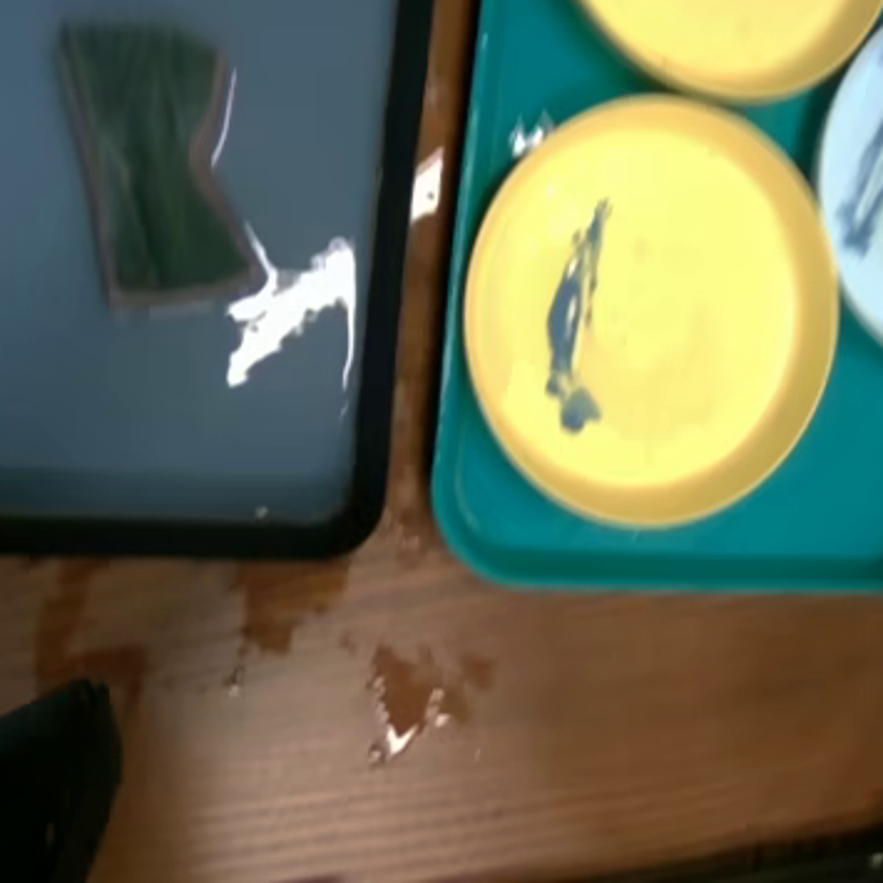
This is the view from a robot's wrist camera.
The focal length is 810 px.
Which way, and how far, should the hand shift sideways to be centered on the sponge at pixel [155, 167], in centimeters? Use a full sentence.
The left-right offset of the sponge at pixel [155, 167] with respect to the end effector is 12.8 centimeters left.
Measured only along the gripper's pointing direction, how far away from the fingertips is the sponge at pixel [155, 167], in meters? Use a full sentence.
The approach-axis offset between the TCP and the sponge at pixel [155, 167] is 0.232 meters.
